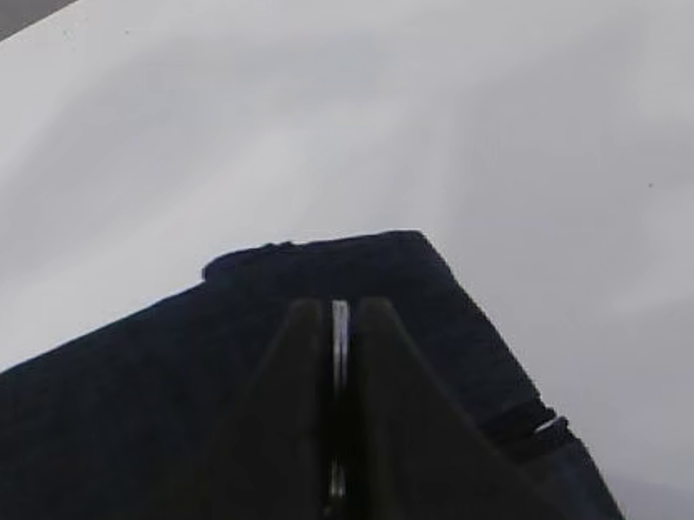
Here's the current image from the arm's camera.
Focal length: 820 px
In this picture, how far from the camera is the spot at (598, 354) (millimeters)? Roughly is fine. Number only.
369
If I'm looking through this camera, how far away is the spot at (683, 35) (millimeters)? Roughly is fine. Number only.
452
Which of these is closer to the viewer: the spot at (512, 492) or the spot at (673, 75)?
spot at (512, 492)
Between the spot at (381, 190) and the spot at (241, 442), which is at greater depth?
spot at (381, 190)
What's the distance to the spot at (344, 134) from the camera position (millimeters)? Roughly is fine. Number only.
495
